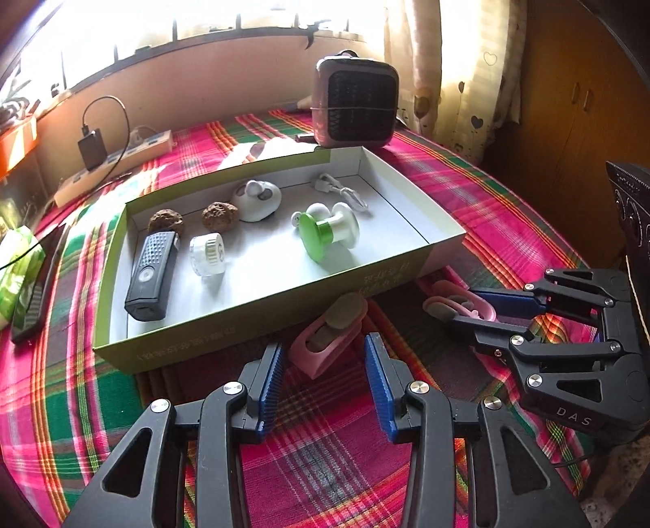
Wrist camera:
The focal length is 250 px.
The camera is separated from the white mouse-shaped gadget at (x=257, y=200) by 0.191m.
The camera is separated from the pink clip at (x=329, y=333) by 0.123m.
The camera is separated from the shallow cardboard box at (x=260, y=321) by 0.121m.
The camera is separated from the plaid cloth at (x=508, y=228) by 0.231m.
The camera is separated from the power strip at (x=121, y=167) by 0.280m.
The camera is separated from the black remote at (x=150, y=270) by 0.132m.
